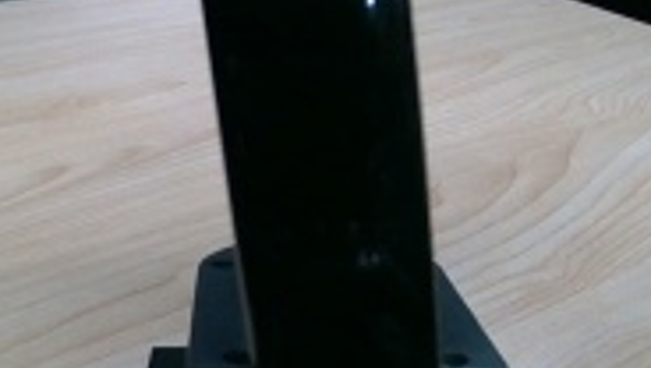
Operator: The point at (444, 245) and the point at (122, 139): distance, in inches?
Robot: 6.2 in.
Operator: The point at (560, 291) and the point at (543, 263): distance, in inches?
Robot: 0.7 in.
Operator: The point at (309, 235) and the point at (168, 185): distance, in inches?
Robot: 10.7 in.
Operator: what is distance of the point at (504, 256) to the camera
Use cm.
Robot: 30.7 cm.
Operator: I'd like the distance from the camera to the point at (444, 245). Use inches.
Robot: 12.2 in.
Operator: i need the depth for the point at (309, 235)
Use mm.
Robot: 63 mm.
